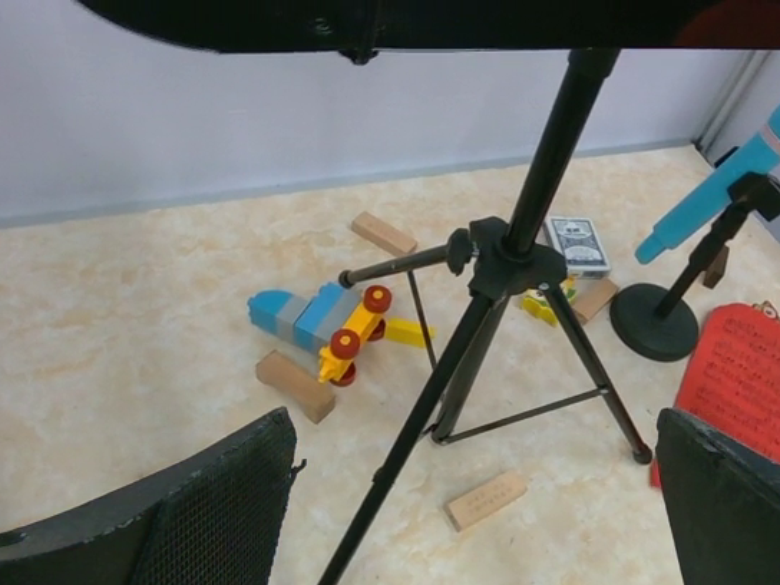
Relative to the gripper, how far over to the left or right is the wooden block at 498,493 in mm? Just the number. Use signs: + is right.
20

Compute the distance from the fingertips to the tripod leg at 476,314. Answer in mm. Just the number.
237

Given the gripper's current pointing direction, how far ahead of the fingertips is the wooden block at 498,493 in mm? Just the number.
178

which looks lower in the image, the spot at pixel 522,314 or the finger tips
the finger tips

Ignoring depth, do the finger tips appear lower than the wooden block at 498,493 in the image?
no

